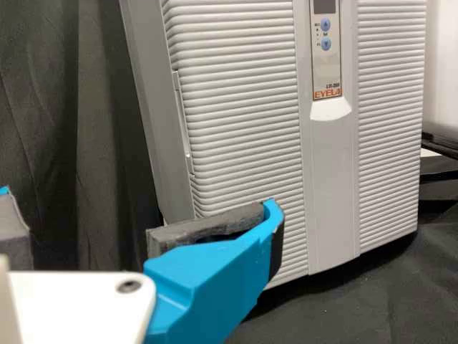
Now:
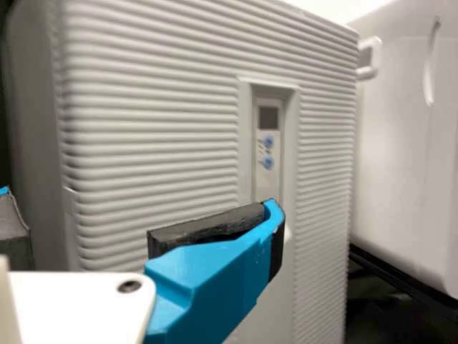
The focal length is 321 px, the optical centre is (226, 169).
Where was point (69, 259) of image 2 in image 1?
[180, 122]
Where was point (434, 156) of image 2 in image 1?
out of view
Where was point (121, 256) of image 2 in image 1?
[211, 115]
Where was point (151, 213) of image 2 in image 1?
[228, 85]
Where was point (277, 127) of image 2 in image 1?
[333, 10]
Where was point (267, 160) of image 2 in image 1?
[324, 42]
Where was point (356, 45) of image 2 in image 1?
out of view
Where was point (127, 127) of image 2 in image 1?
[204, 20]
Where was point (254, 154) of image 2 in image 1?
[311, 37]
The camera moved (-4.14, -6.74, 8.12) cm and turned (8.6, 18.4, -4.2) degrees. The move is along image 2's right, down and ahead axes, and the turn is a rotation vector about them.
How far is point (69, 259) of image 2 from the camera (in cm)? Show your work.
Match in image 1: (180, 122)
Lens distortion: small
With the camera's turn undone = (180, 122) rotated by (-8.6, -18.4, 4.2) degrees = (69, 161)
Shift in y = 161 - 259 = -98 px
Pixels from centre = 161 - 169 = -8 px
Depth = (focal length · move down - pixels from centre · move ahead) / shift = (321 · (-6.74) - (-8) · 8.12) / (-98) = (-2163.54 - (-64.96)) / (-98) = -2098.58 / (-98) = 21.4 cm
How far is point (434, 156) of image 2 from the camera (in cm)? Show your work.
Match in image 1: out of view, so can't triangulate
Estimated depth ≈ 32.1 cm
